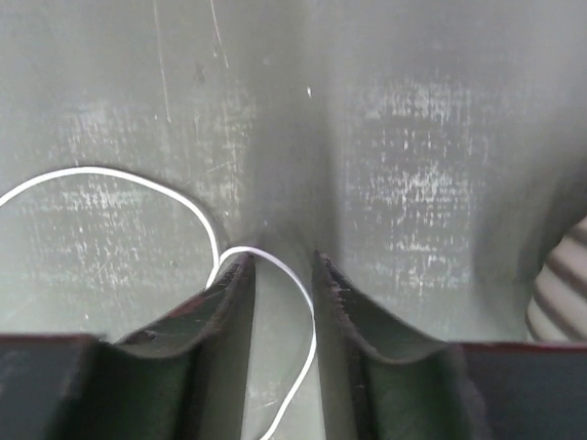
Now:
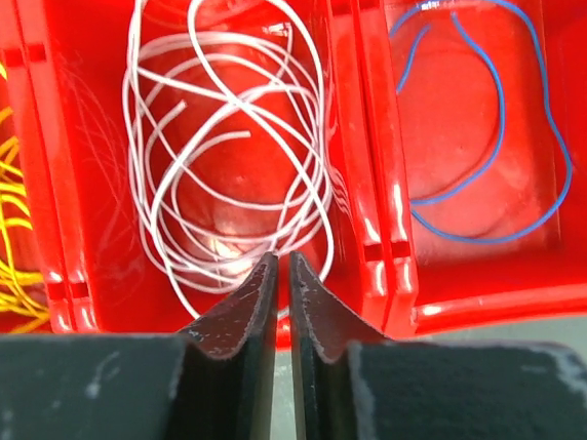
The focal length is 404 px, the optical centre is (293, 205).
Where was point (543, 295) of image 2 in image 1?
out of view
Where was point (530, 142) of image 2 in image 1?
out of view
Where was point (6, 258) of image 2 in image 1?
out of view
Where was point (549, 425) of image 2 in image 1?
on the gripper
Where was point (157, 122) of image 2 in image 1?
out of view
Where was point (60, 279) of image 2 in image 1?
out of view
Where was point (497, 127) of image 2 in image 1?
out of view
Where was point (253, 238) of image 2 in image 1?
out of view
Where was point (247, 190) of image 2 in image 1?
out of view
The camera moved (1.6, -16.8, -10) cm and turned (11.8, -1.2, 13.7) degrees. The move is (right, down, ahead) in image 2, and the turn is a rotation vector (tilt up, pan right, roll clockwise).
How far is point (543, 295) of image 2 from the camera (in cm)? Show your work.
In image 1: out of view, so can't triangulate
Depth by eye: about 18.2 cm
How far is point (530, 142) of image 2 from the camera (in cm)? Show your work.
In image 1: out of view, so can't triangulate
Depth by eye: about 21.4 cm
